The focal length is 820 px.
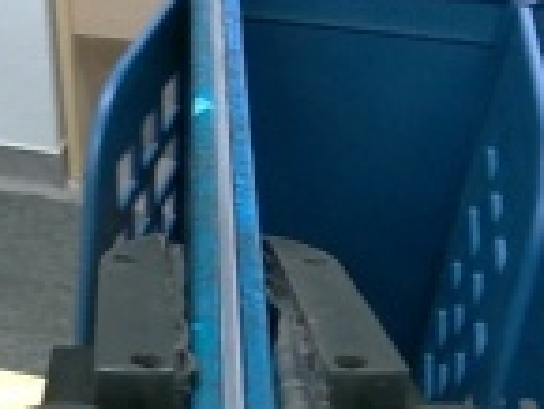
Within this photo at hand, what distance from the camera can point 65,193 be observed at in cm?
160.3

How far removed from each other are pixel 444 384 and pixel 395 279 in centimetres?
5.1

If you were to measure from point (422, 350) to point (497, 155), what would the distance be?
0.269 ft

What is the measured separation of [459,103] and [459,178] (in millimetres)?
23

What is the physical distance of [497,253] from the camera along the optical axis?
18.6cm

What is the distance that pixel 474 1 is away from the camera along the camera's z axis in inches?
8.62

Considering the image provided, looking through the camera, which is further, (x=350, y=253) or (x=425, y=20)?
(x=350, y=253)

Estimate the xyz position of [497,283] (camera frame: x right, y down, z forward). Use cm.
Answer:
(4.6, 1.7, 17.8)

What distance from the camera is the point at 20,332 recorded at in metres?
1.278

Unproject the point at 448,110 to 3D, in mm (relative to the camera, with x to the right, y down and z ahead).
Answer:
(47, -25, 234)

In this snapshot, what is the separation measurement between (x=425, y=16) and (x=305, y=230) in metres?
0.074

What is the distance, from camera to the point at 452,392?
0.211m

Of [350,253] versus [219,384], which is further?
[350,253]

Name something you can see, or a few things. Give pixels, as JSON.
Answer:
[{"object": "thin blue book", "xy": [211, 84]}]

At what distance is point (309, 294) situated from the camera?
3.56 inches

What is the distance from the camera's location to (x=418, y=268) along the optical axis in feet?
0.865

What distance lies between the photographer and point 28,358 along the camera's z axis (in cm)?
123.4
